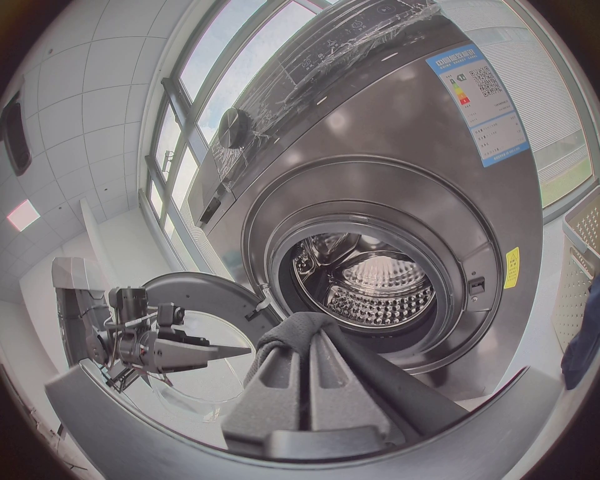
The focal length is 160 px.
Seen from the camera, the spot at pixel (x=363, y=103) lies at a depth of 0.119 m.
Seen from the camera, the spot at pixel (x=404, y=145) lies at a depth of 0.121 m.
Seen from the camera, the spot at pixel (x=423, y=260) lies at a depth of 0.158 m.
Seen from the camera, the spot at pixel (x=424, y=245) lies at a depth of 0.154 m.
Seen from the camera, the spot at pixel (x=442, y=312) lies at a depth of 0.167 m.
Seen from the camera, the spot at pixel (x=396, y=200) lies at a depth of 0.155 m.
